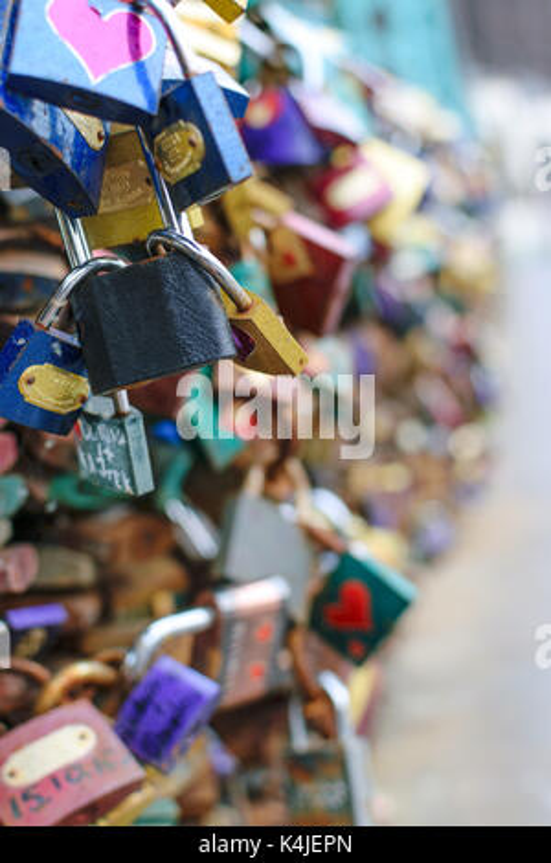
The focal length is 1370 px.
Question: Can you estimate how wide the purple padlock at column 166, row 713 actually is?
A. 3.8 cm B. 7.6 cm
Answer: A

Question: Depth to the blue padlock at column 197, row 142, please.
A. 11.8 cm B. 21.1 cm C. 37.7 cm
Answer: C

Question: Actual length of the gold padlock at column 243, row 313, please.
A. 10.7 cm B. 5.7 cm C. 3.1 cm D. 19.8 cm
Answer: B

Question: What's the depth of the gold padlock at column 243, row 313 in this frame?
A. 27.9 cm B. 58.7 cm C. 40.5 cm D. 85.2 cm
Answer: C

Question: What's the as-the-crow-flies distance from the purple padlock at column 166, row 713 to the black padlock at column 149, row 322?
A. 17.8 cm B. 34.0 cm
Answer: A

